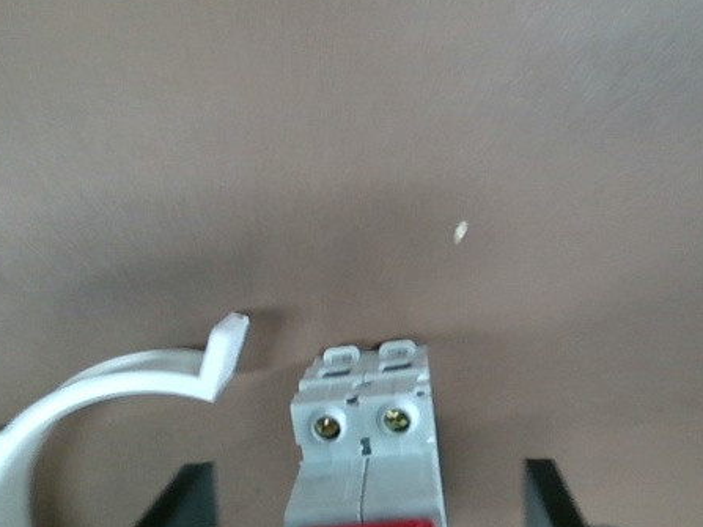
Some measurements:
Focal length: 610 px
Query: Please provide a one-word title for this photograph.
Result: Electrical
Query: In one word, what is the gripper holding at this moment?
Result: Nothing
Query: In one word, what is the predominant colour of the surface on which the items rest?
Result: Brown
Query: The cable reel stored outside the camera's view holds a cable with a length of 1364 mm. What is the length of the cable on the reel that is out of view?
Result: The cable is 1364 mm long.
Query: How far does the breaker at [368, 507] lie from the point of view of this shot, in m?
Result: 0.135
